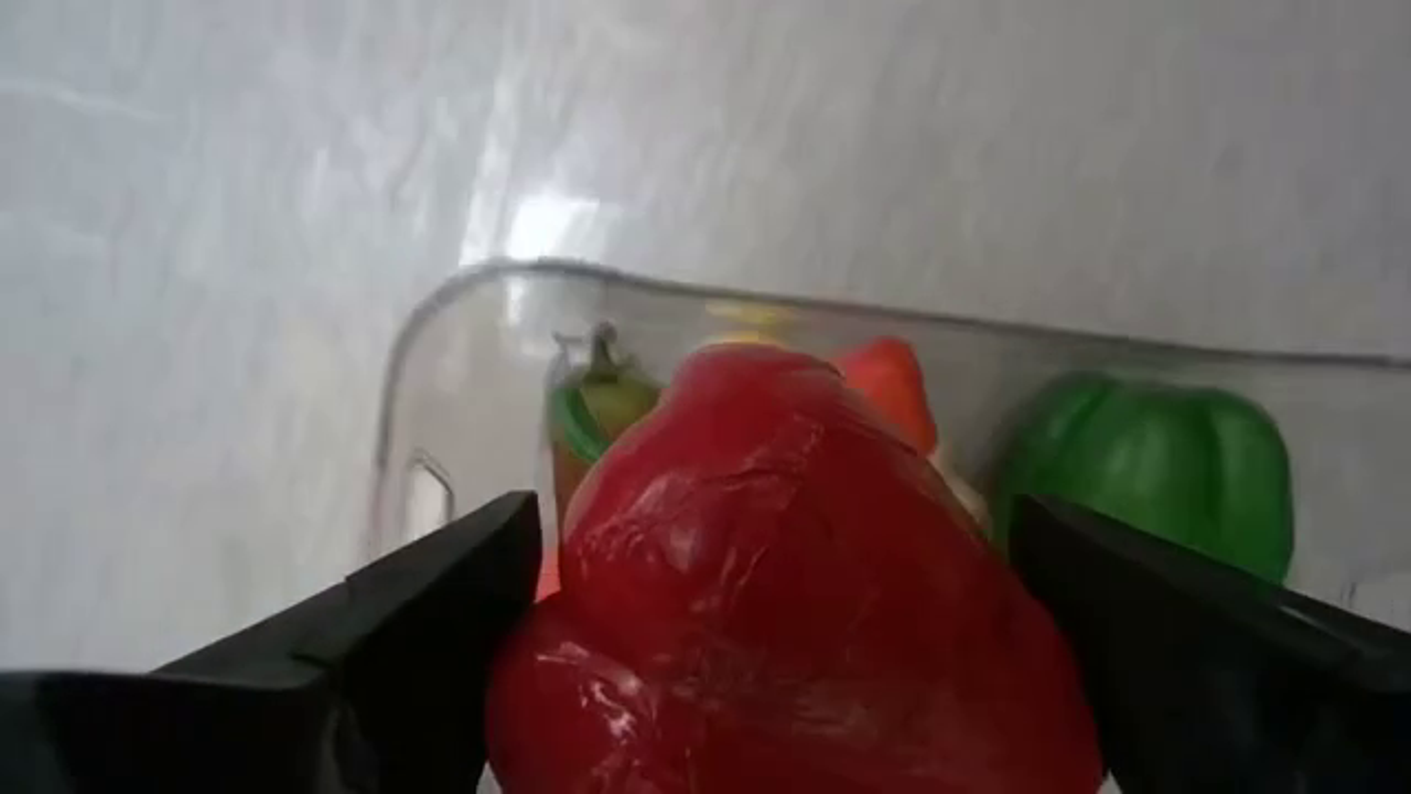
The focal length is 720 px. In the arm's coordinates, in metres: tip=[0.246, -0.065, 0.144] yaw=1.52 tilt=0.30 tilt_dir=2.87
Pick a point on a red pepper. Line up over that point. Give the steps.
Red pepper: at (770, 596)
Where the gripper would land: (778, 528)
Offset right in the picture: about -0.006 m
Offset up in the picture: about 0.002 m
Picture right, in the arm's axes = (cos(yaw), sin(yaw)) = (cos(1.52), sin(1.52)) = (0.051, 0.999)
Picture up, in the arm's axes = (-sin(yaw), cos(yaw)) = (-0.999, 0.051)
Move = offset right * picture right + offset up * picture up = -0.006 * (0.051, 0.999) + 0.002 * (-0.999, 0.051) = (-0.002, -0.006) m
Goal = tip + move = (0.246, -0.065) + (-0.002, -0.006) = (0.244, -0.071) m
Length of the move = sqrt((-0.002)^2 + (-0.006)^2) = 0.006 m
Lined up to begin with (within 0.02 m)? 0.006 < 0.02, so yes
